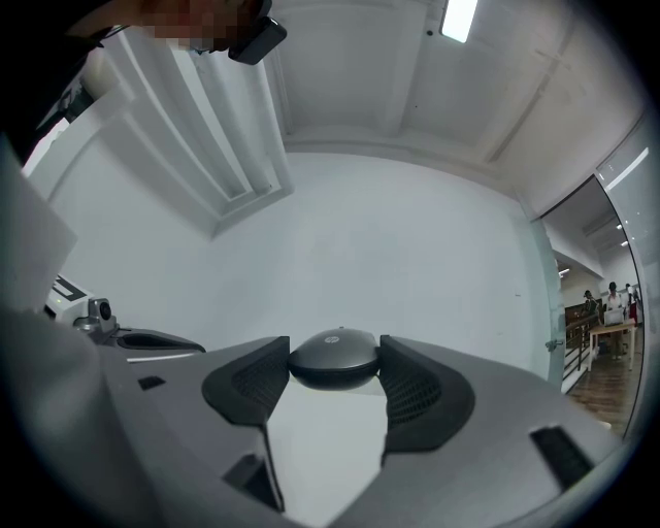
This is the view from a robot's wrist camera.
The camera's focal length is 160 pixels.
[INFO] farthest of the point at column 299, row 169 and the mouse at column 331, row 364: point at column 299, row 169
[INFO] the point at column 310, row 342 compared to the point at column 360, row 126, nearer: point at column 310, row 342
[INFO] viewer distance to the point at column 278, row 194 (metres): 1.00
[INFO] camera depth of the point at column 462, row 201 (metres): 0.98
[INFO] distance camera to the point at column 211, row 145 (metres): 0.67
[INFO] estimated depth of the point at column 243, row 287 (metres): 0.81
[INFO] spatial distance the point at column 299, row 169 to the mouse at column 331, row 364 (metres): 1.30
